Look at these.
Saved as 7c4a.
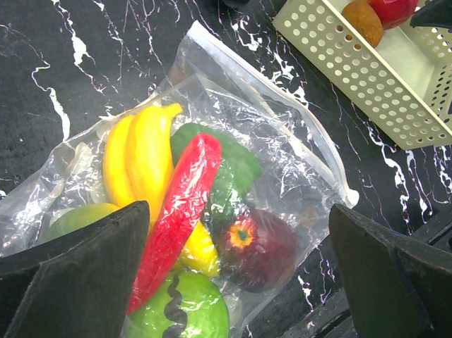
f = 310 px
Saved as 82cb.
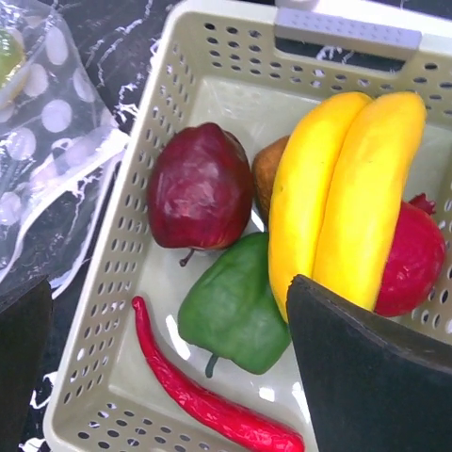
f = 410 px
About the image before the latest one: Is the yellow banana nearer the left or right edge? Left
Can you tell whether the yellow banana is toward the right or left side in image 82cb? Right
